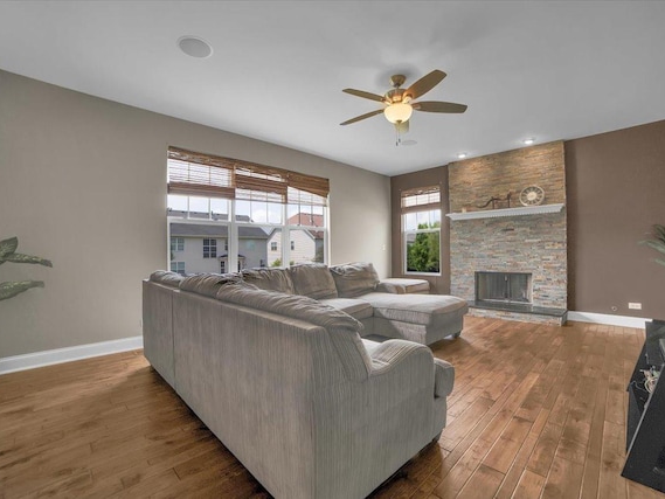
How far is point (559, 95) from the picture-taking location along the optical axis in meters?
3.45

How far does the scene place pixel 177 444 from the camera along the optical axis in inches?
69.6

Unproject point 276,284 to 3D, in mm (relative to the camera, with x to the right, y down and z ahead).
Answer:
(-648, 403, 3474)

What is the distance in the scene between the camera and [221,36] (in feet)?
7.87

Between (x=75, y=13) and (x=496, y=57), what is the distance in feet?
11.0

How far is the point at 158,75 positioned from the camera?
114 inches

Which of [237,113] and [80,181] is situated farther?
[237,113]

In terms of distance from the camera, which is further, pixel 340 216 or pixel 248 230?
pixel 340 216

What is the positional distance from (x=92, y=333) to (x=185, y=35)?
3.12 metres

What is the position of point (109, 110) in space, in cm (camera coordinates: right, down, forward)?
(-254, -158, 339)

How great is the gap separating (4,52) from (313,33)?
8.75 ft

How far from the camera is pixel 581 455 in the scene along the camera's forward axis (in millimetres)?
1718

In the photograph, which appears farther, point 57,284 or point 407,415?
point 57,284

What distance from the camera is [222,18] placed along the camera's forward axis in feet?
7.24

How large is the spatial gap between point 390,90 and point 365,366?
269 centimetres

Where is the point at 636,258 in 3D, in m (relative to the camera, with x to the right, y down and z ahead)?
(4.30, 0.13, 4.45)

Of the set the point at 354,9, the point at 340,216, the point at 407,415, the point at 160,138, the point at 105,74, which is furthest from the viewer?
the point at 340,216

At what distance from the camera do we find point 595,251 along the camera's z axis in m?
4.78

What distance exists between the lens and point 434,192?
658 cm

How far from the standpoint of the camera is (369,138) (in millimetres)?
4747

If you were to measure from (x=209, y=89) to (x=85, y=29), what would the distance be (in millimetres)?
1080

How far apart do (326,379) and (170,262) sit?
353 centimetres

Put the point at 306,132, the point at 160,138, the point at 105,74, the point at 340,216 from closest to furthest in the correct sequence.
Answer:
the point at 105,74 → the point at 160,138 → the point at 306,132 → the point at 340,216
